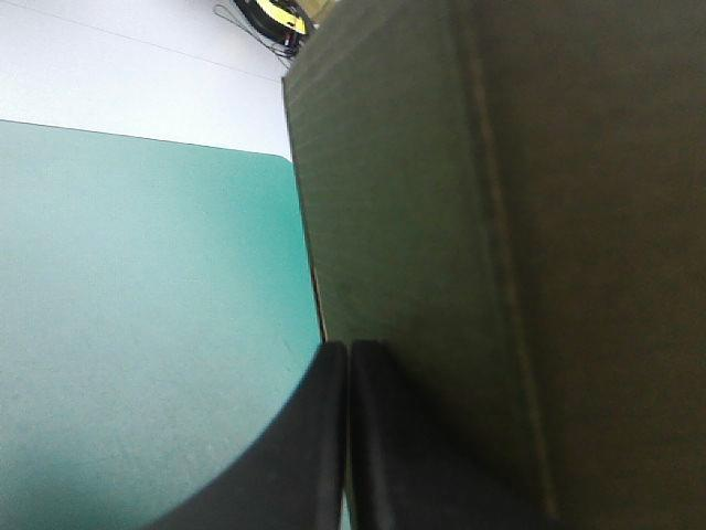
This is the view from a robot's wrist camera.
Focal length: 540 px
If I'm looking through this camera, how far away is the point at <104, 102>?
roughly 223.6 centimetres
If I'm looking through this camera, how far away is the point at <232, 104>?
roughly 306.5 centimetres
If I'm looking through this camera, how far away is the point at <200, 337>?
roughly 59.1 centimetres
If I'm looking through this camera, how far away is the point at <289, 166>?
roughly 103.4 centimetres
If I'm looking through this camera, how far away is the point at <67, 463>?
roughly 41.6 centimetres
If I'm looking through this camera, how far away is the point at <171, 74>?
roughly 280.3 centimetres
